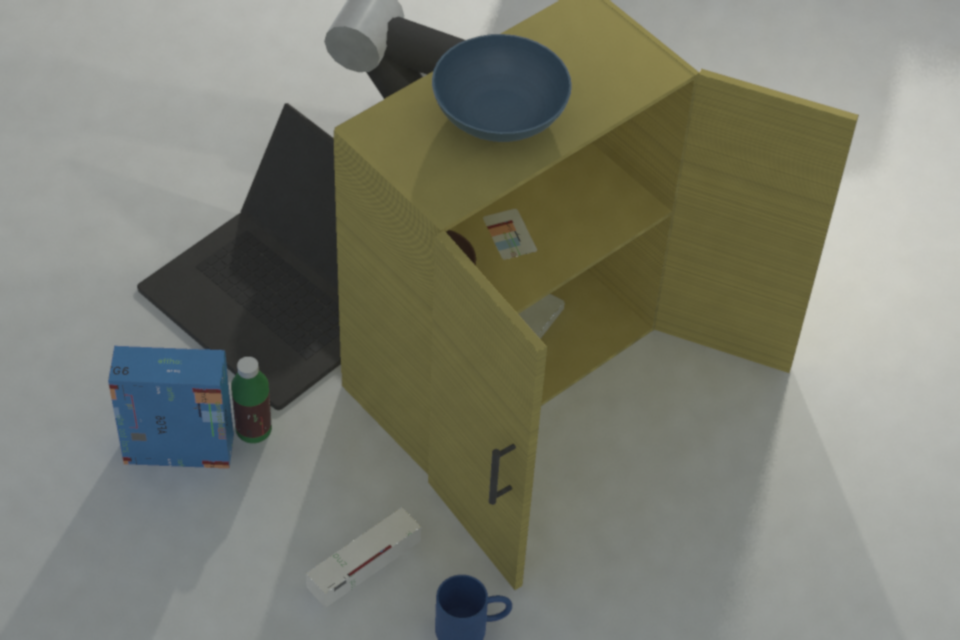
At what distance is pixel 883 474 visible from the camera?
3012 mm

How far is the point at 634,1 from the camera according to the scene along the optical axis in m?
3.640

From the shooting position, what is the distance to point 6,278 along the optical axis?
3186 mm

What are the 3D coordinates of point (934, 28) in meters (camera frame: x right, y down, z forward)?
(0.831, -0.533, 3.624)

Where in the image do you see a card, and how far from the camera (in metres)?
(509, 234), 2.897 metres

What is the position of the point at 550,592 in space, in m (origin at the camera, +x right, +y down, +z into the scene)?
(0.102, 0.394, 2.864)

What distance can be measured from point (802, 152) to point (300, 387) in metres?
0.856

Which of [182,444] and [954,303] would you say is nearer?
[182,444]

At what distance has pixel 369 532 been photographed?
2869mm

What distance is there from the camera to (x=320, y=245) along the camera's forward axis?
3.186 metres

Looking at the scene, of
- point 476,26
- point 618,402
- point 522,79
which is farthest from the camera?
point 476,26

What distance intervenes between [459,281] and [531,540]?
0.554 m

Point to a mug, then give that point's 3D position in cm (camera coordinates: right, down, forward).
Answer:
(465,608), at (-2.1, 41.3, 283.8)

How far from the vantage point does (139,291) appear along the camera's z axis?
124.85 inches

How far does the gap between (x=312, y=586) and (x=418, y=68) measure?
0.861m

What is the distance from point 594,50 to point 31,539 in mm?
1077

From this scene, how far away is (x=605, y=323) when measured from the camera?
3.162 m

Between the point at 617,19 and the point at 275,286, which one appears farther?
the point at 275,286

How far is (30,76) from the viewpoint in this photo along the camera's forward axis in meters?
3.466
